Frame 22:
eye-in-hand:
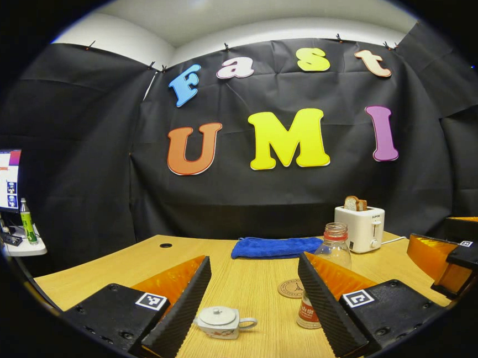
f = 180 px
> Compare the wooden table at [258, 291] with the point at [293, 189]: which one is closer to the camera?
the wooden table at [258, 291]
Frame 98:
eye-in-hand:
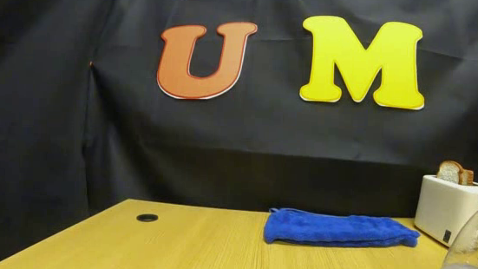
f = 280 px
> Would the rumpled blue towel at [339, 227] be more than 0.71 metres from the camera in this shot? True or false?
false
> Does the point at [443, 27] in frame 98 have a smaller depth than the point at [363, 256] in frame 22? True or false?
false
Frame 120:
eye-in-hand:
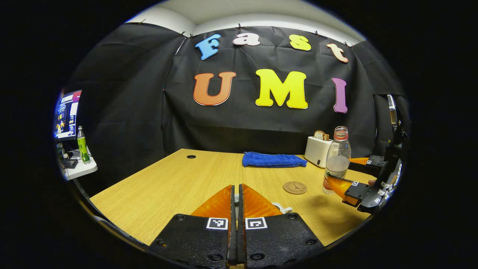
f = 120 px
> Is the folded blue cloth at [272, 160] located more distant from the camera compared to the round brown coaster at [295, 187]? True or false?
true
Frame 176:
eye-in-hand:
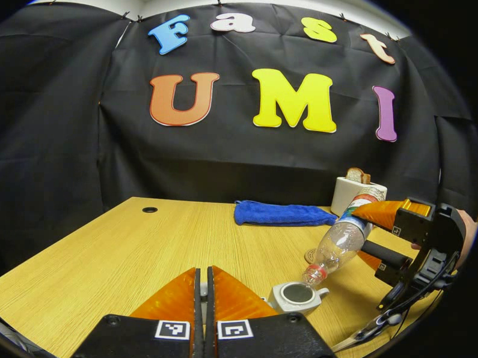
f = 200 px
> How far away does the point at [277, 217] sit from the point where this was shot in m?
approx. 0.572 metres
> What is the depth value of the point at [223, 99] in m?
approx. 0.708 metres
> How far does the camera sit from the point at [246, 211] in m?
approx. 0.610 metres
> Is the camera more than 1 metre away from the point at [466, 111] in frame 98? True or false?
false
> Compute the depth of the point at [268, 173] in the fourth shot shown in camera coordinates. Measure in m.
approx. 0.722 metres
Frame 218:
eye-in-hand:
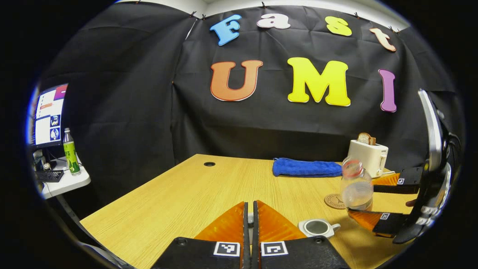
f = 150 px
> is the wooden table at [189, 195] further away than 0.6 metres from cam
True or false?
false
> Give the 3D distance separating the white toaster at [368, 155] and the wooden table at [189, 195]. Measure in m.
approx. 0.678 metres
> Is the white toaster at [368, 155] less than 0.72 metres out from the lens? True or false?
true
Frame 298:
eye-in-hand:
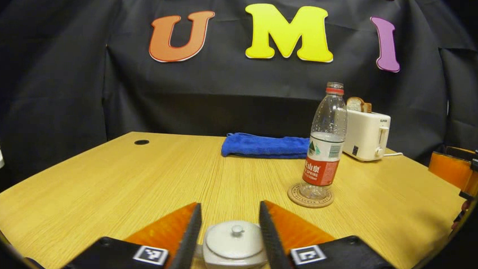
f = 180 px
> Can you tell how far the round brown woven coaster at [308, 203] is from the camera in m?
approx. 0.269 metres
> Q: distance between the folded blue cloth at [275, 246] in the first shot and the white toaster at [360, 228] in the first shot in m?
approx. 0.291 metres
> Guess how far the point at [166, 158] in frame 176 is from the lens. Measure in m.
approx. 0.715 metres
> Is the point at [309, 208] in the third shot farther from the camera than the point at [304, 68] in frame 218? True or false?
false
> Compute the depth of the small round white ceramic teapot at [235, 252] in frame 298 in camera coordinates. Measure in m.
approx. 0.105 metres
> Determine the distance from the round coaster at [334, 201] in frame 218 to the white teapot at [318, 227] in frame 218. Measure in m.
approx. 0.198 metres
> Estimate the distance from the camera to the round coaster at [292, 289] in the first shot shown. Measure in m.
approx. 0.301 metres
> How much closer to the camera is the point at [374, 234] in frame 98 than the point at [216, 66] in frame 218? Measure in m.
0.303 metres
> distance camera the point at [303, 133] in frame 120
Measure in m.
approx. 0.673 metres
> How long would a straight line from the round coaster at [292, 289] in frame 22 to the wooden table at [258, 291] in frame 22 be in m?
approx. 0.076 metres
